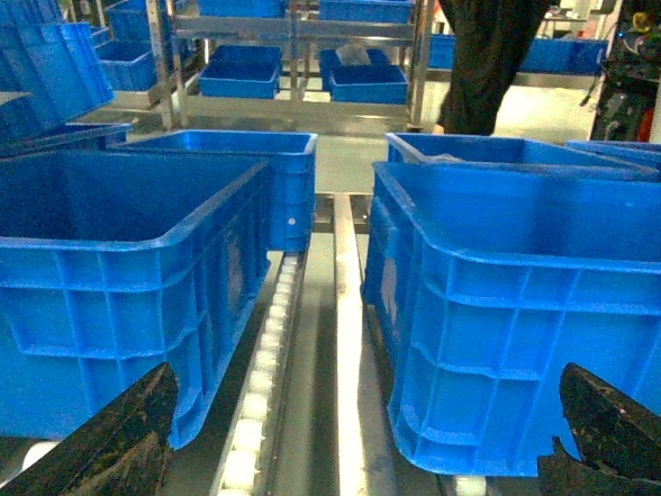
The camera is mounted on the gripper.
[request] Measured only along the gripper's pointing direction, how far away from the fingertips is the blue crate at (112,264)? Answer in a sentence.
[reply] Counting only the direction the gripper points, the blue crate at (112,264) is ahead of the jaw tips by 6.3 inches.
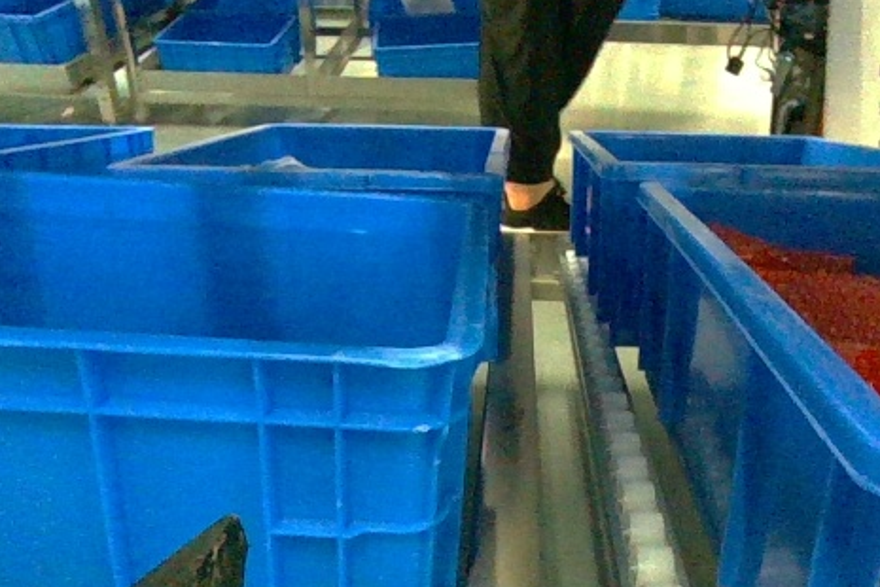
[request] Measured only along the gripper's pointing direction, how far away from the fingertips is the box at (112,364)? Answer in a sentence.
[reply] Counting only the direction the gripper points, the box at (112,364) is ahead of the jaw tips by 6.1 inches.
